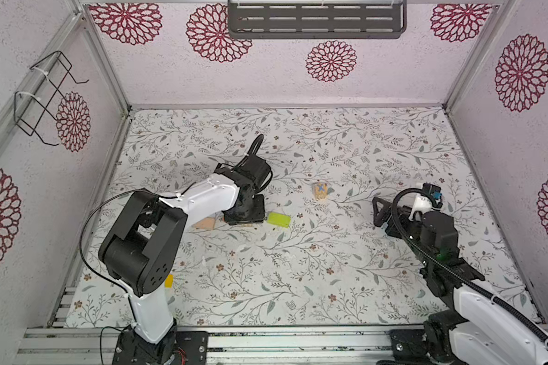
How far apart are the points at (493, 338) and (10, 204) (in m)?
0.950
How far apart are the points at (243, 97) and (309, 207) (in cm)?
50.0
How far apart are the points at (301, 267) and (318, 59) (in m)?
0.656
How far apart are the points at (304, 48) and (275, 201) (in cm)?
49.8
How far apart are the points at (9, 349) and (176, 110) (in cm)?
77.9
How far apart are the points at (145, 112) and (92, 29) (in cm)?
32.1
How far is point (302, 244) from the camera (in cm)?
91.5
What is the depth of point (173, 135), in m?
1.161
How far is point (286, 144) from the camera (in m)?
1.138
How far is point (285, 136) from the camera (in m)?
1.159
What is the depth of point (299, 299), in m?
0.829
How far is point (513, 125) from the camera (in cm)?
97.0
